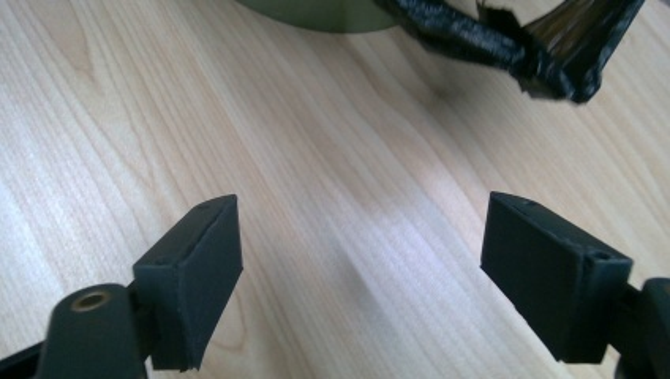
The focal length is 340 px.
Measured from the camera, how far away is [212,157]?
0.138m

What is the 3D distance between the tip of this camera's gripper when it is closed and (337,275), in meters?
0.037

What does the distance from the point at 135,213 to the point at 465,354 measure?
0.140 metres

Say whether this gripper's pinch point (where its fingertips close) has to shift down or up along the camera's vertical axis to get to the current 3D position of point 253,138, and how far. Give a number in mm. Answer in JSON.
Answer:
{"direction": "up", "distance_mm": 28}

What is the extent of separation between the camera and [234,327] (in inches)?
4.80

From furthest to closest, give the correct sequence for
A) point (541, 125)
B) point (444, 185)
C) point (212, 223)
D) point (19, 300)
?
point (541, 125) > point (444, 185) > point (19, 300) > point (212, 223)

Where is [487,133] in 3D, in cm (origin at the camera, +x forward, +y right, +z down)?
(17.8, 8.0, -2.9)

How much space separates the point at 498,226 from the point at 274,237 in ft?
0.266

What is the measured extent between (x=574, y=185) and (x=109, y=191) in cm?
21.8

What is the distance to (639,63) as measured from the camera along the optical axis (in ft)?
0.758

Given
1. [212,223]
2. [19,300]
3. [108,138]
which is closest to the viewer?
[212,223]

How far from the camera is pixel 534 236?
2.99 inches

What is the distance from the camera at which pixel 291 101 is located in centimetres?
15.4

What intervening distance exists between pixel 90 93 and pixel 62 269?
0.220 ft

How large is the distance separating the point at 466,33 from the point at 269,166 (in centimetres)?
8.7

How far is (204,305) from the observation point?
0.235 feet

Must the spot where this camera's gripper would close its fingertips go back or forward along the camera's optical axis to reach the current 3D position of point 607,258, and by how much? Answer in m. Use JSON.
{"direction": "back", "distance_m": 0.050}

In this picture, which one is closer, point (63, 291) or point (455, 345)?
point (63, 291)

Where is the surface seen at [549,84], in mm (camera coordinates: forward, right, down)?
(95, 60, -29)

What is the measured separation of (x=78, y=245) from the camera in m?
0.117

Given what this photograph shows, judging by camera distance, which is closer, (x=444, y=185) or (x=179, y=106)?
(x=179, y=106)

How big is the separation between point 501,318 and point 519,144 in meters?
0.090

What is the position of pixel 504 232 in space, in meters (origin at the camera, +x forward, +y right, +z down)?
(0.086, 0.043, 0.011)

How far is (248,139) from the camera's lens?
0.144 metres

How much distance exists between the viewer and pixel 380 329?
0.134 m

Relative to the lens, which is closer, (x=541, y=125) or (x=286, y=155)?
(x=286, y=155)

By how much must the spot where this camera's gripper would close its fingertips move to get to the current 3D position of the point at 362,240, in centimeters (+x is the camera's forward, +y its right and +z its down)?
(3.1, 0.3, 1.5)
